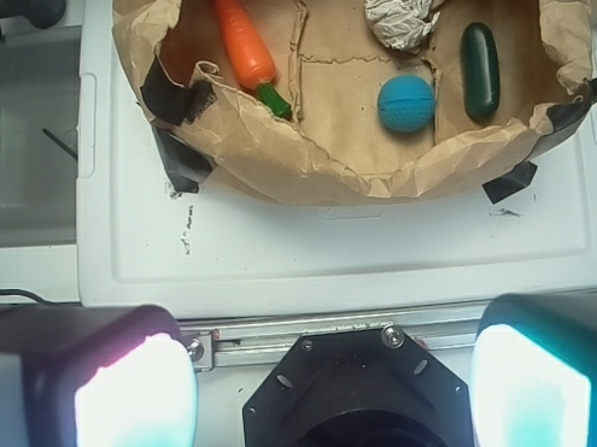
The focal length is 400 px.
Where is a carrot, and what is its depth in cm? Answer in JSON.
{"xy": [245, 45], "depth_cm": 27.9}
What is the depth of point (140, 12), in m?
0.195
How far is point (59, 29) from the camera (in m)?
0.334
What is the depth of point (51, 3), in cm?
31.9
